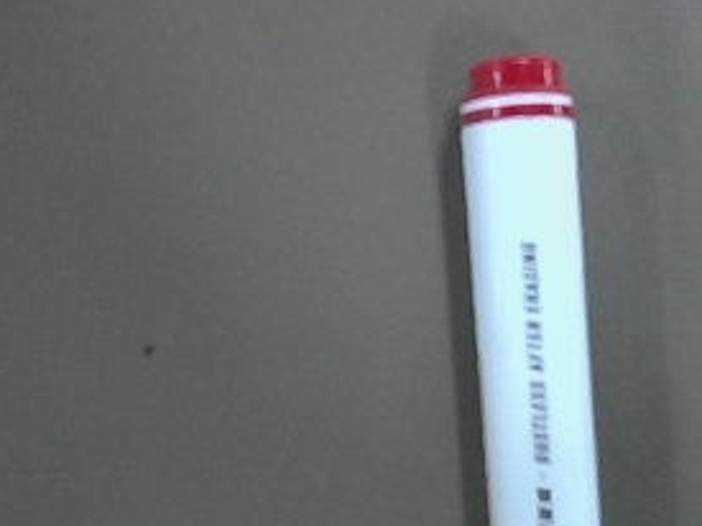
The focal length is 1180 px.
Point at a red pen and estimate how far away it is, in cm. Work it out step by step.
Pixel: (542, 506)
Opposite edges: (486, 476), (598, 468)
Apparent span = sqrt((598 - 486)^2 + (476 - 468)^2) = 112 px
Actual span: about 1.5 cm
Depth = focal length * actual span / apparent span = 1180 * 1.5 / 112 = 15.8 cm
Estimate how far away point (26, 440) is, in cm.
17.0
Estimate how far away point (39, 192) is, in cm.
17.1
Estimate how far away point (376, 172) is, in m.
0.172
